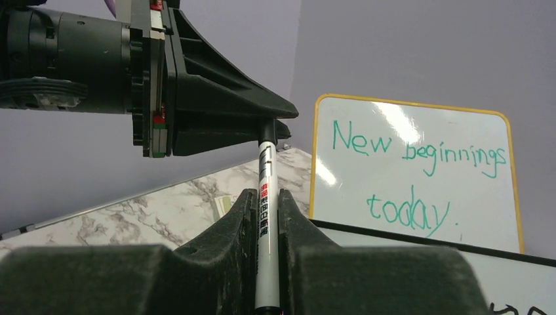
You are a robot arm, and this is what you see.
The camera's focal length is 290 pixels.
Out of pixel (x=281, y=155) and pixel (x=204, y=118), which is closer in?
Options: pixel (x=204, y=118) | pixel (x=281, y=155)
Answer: pixel (x=204, y=118)
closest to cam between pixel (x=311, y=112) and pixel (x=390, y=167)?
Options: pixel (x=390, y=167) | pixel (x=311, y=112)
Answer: pixel (x=390, y=167)
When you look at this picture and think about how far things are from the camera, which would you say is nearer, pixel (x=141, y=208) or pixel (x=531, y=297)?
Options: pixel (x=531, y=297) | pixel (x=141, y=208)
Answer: pixel (x=531, y=297)
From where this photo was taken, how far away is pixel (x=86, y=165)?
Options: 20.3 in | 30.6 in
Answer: 20.3 in
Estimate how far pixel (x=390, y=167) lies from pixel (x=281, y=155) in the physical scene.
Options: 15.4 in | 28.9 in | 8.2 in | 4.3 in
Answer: 15.4 in
